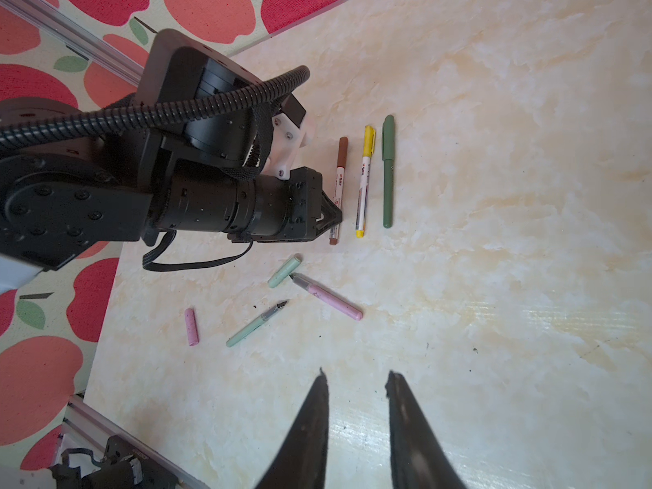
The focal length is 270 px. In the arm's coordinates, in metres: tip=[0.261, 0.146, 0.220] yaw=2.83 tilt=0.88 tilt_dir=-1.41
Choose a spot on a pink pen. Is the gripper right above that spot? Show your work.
Pink pen: pixel (300, 280)
Where the gripper would land: (454, 342)
Error right in the image ≈ -0.190 m
Error up in the image ≈ 0.068 m
Image right, in the arm's axes = (cos(yaw), sin(yaw)) = (cos(2.83), sin(2.83)) = (-0.952, 0.307)
Image up, in the arm's axes = (-sin(yaw), cos(yaw)) = (-0.307, -0.952)
Move = error right × image right + error up × image up = -0.190 × (-0.952, 0.307) + 0.068 × (-0.307, -0.952) = (0.160, -0.123) m
Goal = tip + move = (0.261, 0.146) + (0.160, -0.123) = (0.421, 0.023) m
Distance to move = √(0.160² + (-0.123)²) = 0.202 m
Lined up (within 0.02 m)? 0.202 ≥ 0.02, so no
